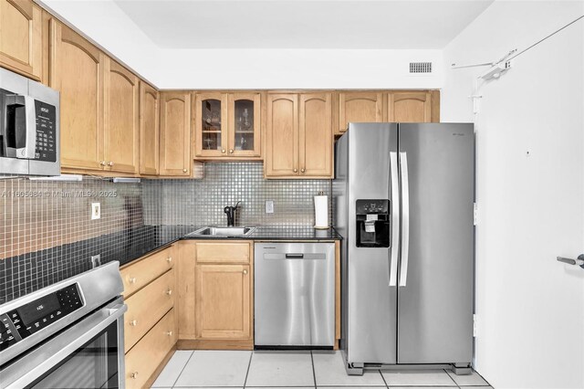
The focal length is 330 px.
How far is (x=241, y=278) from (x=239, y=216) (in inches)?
30.2

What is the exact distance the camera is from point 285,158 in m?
2.95

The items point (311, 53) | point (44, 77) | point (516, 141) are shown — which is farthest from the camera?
point (311, 53)

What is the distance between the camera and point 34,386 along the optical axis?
1.11m

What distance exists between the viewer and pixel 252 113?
2973 millimetres

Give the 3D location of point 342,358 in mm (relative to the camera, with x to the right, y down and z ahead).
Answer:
(395, 1279, 2545)

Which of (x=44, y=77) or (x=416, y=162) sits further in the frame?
(x=416, y=162)

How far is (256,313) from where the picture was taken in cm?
261

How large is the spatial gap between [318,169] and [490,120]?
135 cm

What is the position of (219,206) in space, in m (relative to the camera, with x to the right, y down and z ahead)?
(-0.73, 0.12, 3.27)

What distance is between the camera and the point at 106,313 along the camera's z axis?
1.53 meters

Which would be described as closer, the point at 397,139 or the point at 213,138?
the point at 397,139

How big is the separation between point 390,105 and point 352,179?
40.0 inches

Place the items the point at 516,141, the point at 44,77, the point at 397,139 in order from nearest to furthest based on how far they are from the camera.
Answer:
the point at 44,77
the point at 516,141
the point at 397,139

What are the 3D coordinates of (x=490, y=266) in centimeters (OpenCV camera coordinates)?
(133, 48, 219)

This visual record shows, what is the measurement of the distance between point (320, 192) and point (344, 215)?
2.53 ft

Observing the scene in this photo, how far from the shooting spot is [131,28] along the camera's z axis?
244 cm

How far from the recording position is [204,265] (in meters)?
2.68

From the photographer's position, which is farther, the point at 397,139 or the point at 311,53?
the point at 311,53

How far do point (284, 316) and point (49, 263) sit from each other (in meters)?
1.62

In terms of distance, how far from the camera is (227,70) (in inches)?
115

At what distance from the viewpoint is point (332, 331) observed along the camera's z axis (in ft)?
8.56

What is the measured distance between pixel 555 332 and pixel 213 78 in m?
2.97
